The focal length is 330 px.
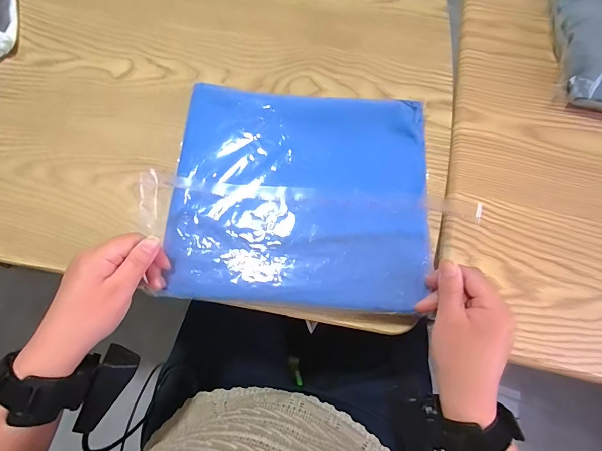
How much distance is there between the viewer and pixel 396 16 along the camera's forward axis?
0.467m

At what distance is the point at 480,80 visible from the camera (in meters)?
0.438

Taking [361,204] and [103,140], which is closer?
[361,204]

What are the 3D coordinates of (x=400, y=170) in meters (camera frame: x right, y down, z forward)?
(0.106, -0.058, 0.350)

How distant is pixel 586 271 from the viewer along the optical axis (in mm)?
348

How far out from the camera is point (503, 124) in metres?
0.406

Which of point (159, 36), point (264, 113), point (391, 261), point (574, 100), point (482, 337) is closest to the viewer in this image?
point (482, 337)

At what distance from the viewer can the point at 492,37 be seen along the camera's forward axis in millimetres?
458

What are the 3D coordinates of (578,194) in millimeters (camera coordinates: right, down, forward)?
(321, -36, 380)

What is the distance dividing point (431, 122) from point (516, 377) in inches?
40.23

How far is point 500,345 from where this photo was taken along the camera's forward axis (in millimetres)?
257

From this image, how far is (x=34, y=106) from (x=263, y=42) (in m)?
0.305

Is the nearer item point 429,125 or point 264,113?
point 264,113

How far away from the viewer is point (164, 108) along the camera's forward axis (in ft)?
1.348

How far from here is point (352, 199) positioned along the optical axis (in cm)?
34.3

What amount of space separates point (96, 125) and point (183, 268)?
23.1 centimetres

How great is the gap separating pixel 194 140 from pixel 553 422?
1.244m

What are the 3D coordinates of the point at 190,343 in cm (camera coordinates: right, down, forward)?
(-17.9, 19.2, 53.6)

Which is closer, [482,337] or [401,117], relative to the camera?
[482,337]

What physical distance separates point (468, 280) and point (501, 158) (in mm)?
192

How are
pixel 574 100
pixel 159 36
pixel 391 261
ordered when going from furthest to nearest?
pixel 159 36 > pixel 574 100 > pixel 391 261

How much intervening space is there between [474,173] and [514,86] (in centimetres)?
15.6

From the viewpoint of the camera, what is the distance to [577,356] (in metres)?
0.316
